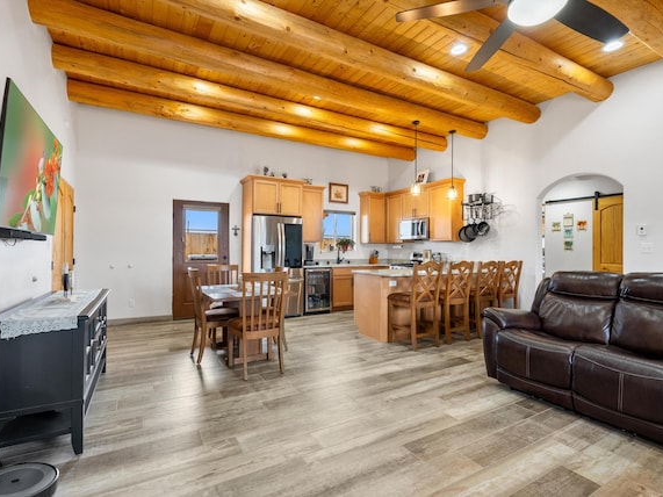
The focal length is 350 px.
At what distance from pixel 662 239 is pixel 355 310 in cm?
384

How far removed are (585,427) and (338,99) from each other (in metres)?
4.35

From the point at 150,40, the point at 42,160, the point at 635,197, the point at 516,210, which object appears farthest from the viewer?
the point at 516,210

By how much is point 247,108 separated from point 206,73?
30.8 inches

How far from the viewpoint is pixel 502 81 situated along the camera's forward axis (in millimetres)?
4597

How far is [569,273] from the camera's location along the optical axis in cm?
328

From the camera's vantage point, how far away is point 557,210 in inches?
250

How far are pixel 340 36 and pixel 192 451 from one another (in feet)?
12.3

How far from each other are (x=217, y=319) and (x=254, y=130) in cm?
365

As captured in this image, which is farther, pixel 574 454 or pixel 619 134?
pixel 619 134

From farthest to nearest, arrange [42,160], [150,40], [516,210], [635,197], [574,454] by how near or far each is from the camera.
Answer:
1. [516,210]
2. [635,197]
3. [150,40]
4. [42,160]
5. [574,454]

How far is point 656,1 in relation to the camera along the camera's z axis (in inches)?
116

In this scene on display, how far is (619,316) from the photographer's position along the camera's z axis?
2796 millimetres

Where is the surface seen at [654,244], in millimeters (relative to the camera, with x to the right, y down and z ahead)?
(3845, -49, 4018)

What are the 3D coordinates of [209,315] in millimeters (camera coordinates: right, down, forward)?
(-1361, 747, 3910)

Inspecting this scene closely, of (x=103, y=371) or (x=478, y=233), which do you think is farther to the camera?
(x=478, y=233)

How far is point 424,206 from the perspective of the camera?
6.82m

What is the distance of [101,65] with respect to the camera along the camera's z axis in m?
4.05

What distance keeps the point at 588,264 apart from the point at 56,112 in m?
7.87

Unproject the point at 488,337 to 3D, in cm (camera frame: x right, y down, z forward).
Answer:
(146, 83, 319)

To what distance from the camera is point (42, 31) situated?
345 cm

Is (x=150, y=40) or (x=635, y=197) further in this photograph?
(x=635, y=197)

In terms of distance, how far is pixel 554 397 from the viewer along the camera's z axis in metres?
2.66
